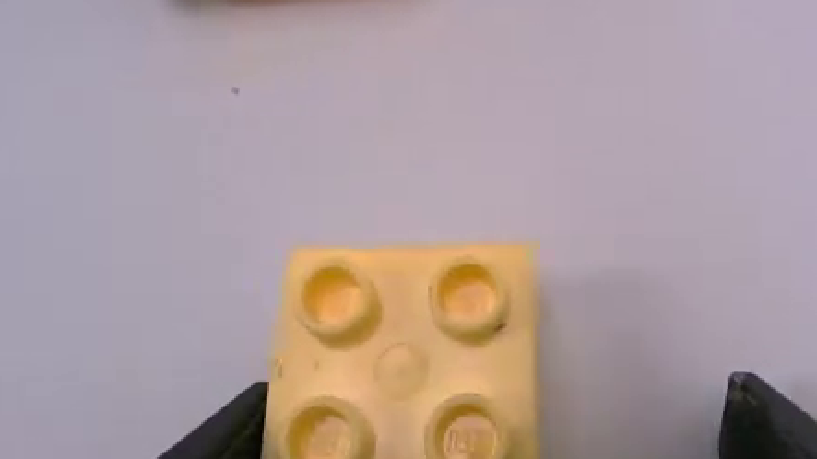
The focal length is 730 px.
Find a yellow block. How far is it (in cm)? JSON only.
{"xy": [399, 441], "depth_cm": 8.1}
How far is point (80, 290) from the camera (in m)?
0.115
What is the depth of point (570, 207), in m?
0.119
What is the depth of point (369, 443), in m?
0.080
